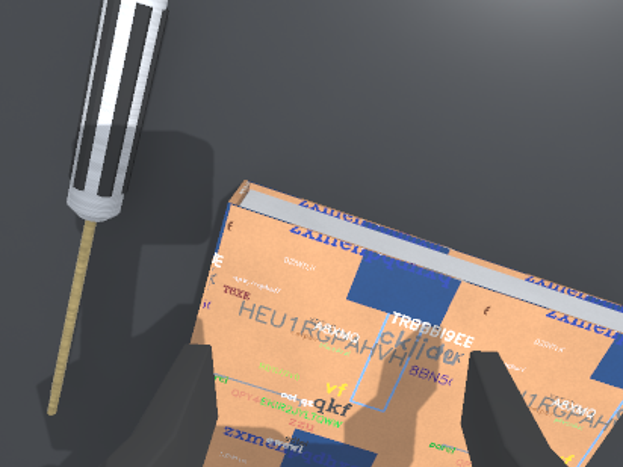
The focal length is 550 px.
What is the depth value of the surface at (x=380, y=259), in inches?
Close to 5.7 in.

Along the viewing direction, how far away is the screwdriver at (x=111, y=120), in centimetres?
That's 14.6 cm.

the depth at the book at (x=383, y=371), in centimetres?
Its depth is about 15.8 cm.

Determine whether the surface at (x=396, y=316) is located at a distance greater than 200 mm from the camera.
no

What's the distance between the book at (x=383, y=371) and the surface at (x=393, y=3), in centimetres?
Estimated: 10.1 cm.

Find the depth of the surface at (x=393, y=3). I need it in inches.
It's 5.6 in away.

